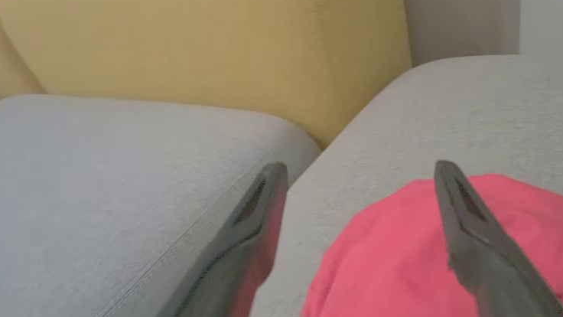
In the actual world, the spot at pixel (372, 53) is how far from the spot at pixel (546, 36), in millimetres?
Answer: 508 millimetres
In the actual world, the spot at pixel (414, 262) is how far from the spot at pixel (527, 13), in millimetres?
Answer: 889 millimetres
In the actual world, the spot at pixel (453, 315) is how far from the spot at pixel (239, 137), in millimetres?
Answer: 471 millimetres
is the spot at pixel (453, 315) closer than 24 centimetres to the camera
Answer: yep
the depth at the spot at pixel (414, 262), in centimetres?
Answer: 14.9 centimetres
